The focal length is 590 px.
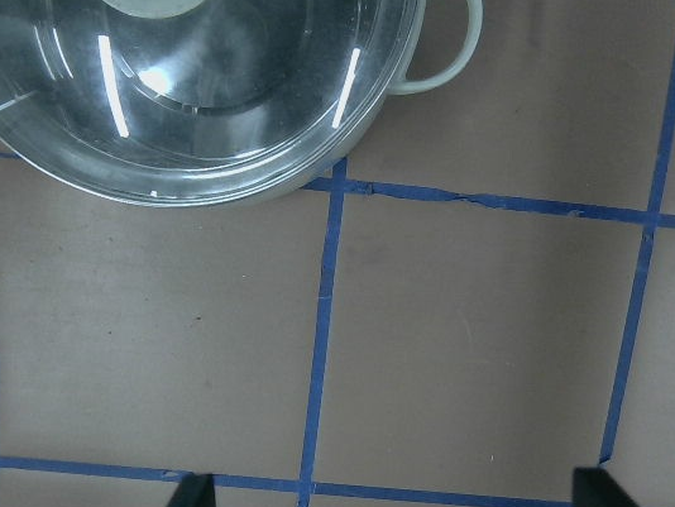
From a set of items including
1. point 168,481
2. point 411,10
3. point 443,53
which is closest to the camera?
point 411,10

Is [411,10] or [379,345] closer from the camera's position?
[411,10]

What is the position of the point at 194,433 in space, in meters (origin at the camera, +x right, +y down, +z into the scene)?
(-0.111, 0.139, 0.452)

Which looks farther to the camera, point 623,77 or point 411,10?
point 623,77

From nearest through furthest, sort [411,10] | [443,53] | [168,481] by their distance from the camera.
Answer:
[411,10]
[443,53]
[168,481]

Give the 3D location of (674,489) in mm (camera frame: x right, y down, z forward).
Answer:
(273, 192, 465)

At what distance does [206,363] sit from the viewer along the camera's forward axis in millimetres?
445

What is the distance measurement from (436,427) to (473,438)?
0.100ft

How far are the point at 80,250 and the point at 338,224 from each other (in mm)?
190

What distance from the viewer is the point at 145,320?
0.441 meters

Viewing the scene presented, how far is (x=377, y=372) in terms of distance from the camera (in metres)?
0.449

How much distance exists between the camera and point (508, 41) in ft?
1.383

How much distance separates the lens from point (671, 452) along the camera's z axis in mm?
461

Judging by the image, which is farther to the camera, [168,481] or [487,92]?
[168,481]

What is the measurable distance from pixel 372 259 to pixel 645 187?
21.0 centimetres

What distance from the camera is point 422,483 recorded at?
1.512 feet

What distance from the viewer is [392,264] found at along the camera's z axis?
43.9 centimetres

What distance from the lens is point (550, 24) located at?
42.1 centimetres

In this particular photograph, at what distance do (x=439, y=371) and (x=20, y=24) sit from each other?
0.353 m

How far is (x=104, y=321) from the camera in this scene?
17.34 inches

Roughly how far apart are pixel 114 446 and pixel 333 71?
1.062 feet

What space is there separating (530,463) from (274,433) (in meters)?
0.204

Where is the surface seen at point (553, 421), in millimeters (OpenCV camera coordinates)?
(170, 132, 456)
